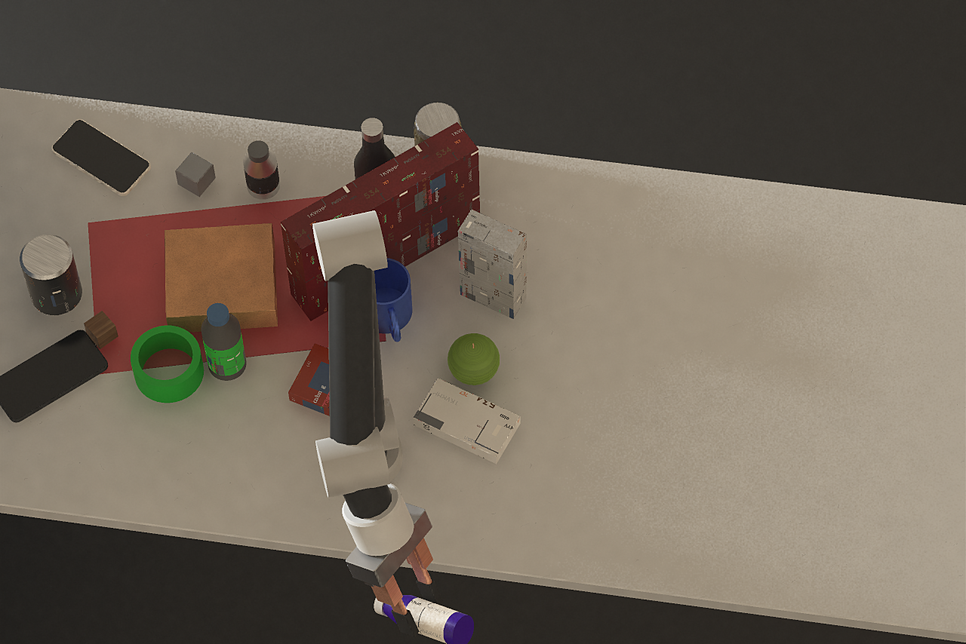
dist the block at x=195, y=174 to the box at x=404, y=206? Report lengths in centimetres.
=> approximately 36 cm
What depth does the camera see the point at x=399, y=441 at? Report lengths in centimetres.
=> approximately 391 cm
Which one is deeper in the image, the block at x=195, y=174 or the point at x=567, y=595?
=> the point at x=567, y=595
